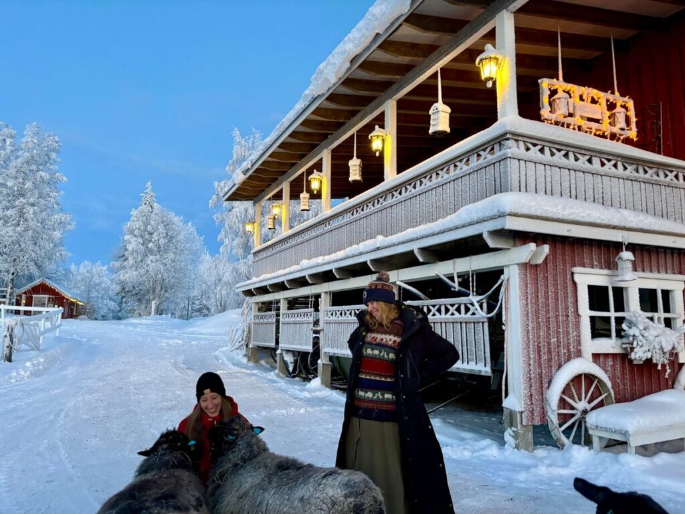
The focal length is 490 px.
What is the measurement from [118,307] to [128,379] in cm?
5239

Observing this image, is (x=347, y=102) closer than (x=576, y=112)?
No

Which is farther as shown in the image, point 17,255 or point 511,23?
point 17,255

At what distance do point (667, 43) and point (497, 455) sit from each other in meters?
7.66

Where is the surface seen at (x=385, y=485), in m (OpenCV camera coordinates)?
(0.29, 1.51, 3.22)

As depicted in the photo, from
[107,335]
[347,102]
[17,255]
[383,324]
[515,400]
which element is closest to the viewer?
[383,324]

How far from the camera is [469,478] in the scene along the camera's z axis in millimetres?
5098

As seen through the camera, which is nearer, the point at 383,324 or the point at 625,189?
the point at 383,324

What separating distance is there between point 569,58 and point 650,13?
1.62 metres

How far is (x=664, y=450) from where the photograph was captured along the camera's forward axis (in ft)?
18.5

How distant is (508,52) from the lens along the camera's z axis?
682 cm

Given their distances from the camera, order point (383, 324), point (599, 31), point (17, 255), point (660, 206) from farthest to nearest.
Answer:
point (17, 255), point (599, 31), point (660, 206), point (383, 324)

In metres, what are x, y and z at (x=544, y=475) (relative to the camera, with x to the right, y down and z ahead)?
(2.15, 2.32, 5.18)

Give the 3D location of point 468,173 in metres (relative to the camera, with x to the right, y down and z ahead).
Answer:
(1.79, -1.18, 6.92)

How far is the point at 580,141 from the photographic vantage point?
21.9 ft

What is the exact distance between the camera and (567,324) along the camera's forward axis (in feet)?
21.0

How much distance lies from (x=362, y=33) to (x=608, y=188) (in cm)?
478

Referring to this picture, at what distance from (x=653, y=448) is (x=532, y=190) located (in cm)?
331

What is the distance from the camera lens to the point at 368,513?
8.29 feet

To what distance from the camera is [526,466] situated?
545 centimetres

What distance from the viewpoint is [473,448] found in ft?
20.4

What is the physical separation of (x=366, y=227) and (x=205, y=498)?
7074 mm

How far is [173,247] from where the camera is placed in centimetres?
5088
